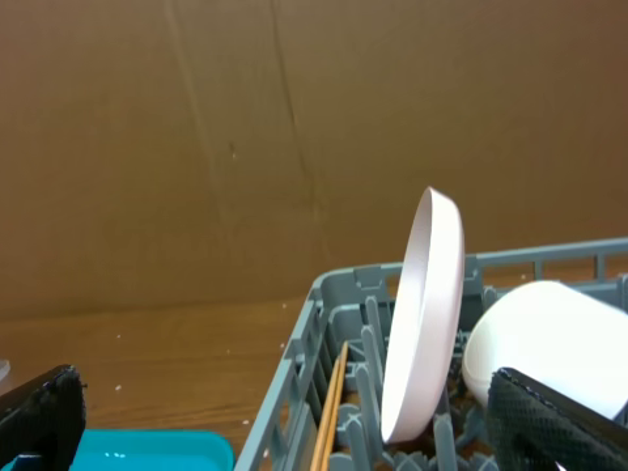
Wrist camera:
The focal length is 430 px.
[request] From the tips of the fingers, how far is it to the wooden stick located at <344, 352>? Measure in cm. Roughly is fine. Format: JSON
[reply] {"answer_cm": 38}
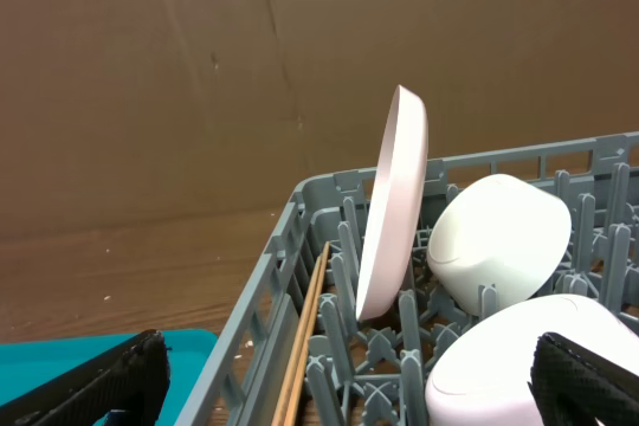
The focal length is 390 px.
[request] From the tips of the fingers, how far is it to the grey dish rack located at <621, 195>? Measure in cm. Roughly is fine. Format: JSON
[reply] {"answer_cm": 39}
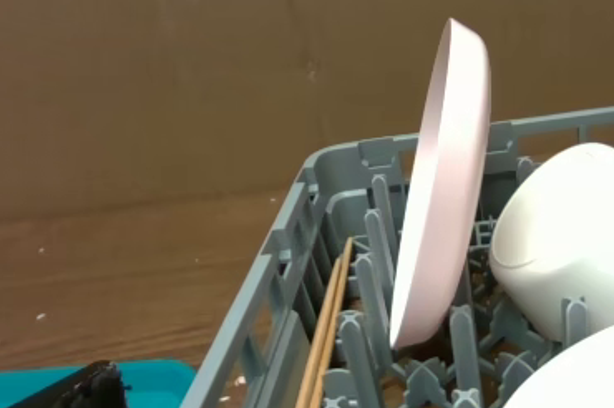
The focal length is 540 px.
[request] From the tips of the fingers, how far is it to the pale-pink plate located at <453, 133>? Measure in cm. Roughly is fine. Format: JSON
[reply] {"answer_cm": 14}
